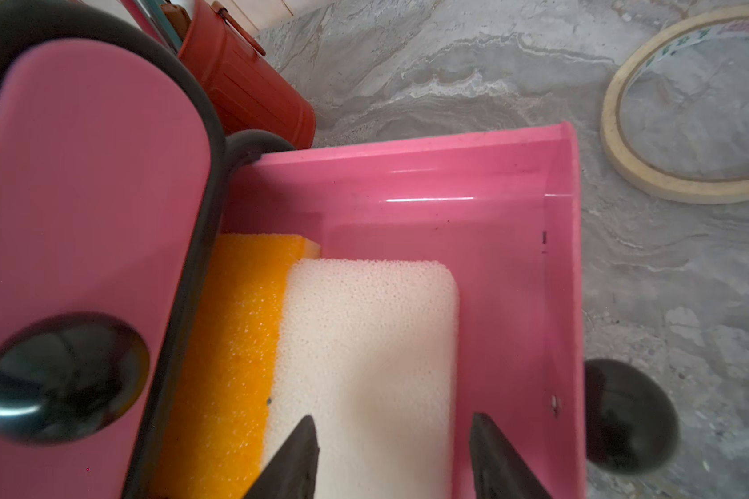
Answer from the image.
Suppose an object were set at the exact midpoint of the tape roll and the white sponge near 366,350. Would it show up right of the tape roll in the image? no
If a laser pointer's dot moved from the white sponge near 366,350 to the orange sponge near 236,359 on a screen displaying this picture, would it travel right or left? left
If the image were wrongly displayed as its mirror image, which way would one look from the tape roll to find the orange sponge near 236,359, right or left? right
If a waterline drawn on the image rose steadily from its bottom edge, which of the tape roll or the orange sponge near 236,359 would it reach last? the tape roll
